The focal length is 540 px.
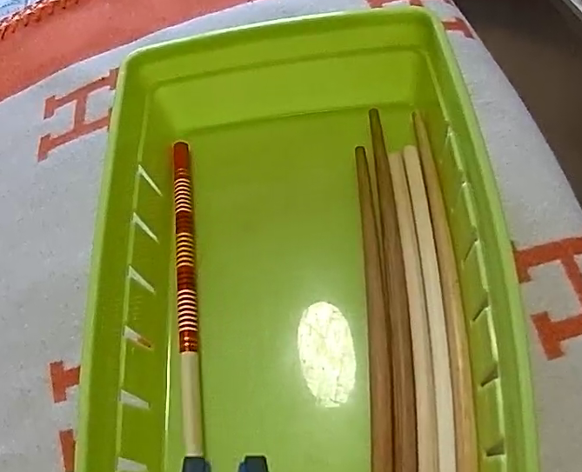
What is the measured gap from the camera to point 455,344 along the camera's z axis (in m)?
0.160

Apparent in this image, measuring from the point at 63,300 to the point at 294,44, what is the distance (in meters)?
0.135

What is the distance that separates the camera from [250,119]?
219 millimetres

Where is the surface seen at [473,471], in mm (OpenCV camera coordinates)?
(56, 67, 141)

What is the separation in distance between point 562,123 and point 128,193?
2.372ft

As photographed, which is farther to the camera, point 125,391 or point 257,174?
point 257,174

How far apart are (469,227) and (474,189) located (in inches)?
0.48

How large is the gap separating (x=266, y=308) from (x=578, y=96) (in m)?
0.646

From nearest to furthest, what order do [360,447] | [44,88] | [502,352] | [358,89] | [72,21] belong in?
[502,352] → [360,447] → [358,89] → [44,88] → [72,21]

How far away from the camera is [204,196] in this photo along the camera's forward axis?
20.8 centimetres

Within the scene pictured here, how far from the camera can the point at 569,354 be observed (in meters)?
0.160

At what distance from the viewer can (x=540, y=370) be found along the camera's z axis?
160mm

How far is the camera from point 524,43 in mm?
733

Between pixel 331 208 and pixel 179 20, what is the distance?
0.488ft

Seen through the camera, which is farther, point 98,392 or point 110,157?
point 110,157

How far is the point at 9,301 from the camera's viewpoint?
20.5 cm

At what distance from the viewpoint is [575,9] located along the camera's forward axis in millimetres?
529

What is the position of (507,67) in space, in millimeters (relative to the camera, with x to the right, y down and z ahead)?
(367, -295, 820)

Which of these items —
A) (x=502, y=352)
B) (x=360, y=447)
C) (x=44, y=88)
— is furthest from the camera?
(x=44, y=88)

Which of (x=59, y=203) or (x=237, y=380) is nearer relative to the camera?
(x=237, y=380)

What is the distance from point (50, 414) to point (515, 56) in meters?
0.835

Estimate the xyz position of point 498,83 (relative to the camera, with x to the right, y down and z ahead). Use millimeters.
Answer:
(92, -70, 217)

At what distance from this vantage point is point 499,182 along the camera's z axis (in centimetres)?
19.3
